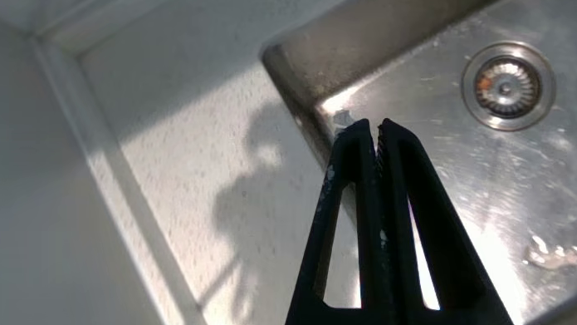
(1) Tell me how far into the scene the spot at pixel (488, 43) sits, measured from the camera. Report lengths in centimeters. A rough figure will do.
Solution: Depth: 69cm.
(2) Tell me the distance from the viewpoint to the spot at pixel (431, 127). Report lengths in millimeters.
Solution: That's 683mm.
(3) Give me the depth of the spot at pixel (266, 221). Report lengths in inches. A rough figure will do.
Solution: Roughly 18in.
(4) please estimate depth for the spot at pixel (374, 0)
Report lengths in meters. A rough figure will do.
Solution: About 0.53m.
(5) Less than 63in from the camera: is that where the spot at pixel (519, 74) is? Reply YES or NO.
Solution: YES
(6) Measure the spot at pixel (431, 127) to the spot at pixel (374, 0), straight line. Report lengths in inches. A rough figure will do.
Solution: About 9in apart.
